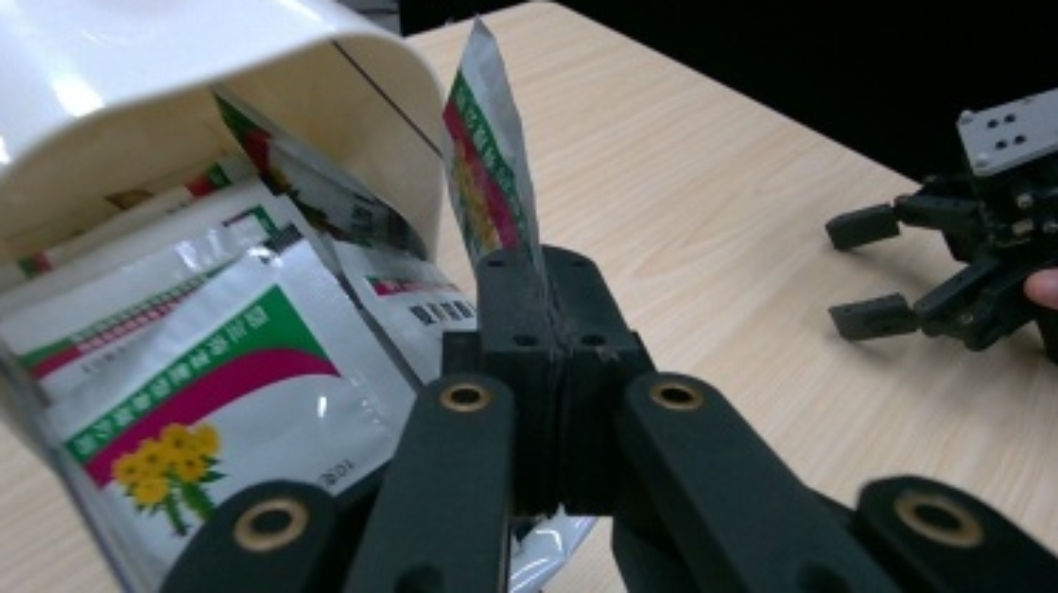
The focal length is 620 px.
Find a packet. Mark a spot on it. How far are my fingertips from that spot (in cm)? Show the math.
Where the fingertips would meet: pixel (534, 293), depth ≈ 11.4 cm
Packet: pixel (259, 395), depth ≈ 13.0 cm
Ahead = object depth − fingertip depth = 13.0 − 11.4 = 1.6 cm
Right of the fingertips ≈ -5.7 cm
Down from the fingertips ≈ 2.3 cm
Total distance = √(ahead² + right² + down²) = √(1.6² + (-5.7)² + 2.3²) = 6.4 cm
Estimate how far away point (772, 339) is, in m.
0.37
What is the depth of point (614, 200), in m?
0.45
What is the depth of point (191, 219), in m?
0.18
